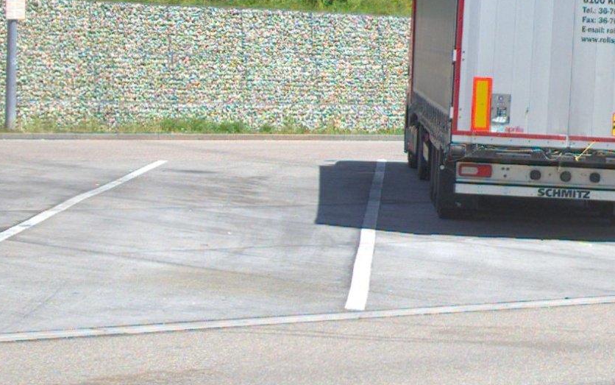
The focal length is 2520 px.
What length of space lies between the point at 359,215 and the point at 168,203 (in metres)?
2.25

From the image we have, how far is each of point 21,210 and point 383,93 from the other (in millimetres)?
28551

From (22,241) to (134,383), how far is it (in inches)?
400

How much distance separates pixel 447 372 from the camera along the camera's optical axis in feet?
47.4

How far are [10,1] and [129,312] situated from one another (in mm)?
31296

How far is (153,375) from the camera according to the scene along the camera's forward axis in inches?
557

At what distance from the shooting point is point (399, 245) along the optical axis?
2519 cm

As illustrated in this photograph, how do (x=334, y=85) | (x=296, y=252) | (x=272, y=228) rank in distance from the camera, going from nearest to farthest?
(x=296, y=252) < (x=272, y=228) < (x=334, y=85)

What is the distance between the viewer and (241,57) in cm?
5272

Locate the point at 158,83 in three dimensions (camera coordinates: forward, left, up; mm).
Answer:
(51198, 3015, 2191)

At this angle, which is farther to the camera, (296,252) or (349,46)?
(349,46)

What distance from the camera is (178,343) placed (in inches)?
641

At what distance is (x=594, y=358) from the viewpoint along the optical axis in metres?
15.4

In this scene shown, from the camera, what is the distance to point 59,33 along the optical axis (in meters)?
49.7

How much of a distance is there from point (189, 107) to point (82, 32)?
113 inches

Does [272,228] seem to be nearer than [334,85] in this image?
Yes

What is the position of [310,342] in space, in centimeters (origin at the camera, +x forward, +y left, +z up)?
(1642, -2, -97)

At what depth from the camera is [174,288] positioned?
20115mm

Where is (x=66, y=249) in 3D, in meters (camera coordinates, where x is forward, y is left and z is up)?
(23.12, 2.19, -0.52)

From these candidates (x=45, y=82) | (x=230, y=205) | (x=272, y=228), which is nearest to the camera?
(x=272, y=228)

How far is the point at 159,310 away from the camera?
18.5m

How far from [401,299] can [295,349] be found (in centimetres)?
430
